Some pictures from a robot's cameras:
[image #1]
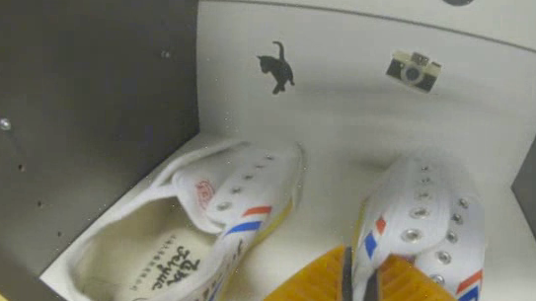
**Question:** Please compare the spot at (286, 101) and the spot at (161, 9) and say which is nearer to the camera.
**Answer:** the spot at (161, 9)

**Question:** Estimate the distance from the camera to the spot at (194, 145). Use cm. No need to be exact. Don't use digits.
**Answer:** thirty-four centimetres

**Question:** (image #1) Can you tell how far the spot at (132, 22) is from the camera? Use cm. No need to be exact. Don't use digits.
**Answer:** twenty-one centimetres

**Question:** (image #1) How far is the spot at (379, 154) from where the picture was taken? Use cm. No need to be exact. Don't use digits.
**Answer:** twenty-nine centimetres

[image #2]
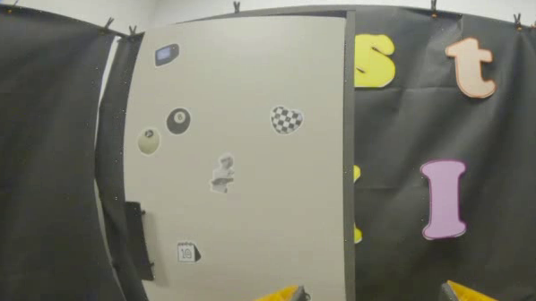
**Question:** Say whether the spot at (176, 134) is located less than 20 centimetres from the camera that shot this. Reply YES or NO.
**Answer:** NO

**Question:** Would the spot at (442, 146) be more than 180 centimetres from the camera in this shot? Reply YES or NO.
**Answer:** NO

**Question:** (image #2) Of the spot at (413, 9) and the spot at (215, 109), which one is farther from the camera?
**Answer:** the spot at (413, 9)

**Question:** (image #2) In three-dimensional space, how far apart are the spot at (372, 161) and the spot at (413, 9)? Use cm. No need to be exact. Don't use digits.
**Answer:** seventy-six centimetres

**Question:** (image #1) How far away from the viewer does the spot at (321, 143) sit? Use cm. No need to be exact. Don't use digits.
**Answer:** thirty-one centimetres

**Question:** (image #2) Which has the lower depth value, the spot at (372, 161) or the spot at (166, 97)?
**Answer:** the spot at (166, 97)

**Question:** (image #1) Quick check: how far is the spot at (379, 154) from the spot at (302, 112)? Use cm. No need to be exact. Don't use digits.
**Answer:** nine centimetres

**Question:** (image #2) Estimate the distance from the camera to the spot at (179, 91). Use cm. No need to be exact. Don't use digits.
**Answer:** forty-six centimetres

